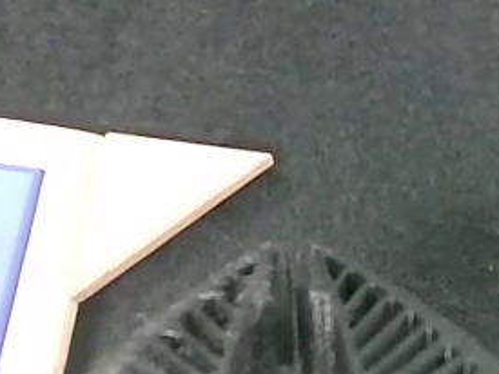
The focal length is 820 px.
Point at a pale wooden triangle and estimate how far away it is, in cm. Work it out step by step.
Position in the image: (167, 193)
Opposite edges: (107, 135), (177, 232)
Span in pixels = √((177 − 107)² + (232 − 135)²) = 120 px
Actual span ≈ 2.5 cm
Depth = focal length × actual span / span in pixels = 820 × 2.5 / 120 = 17.1 cm
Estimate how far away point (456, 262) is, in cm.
18.1
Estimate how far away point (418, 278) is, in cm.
17.9
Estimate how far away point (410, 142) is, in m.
0.188
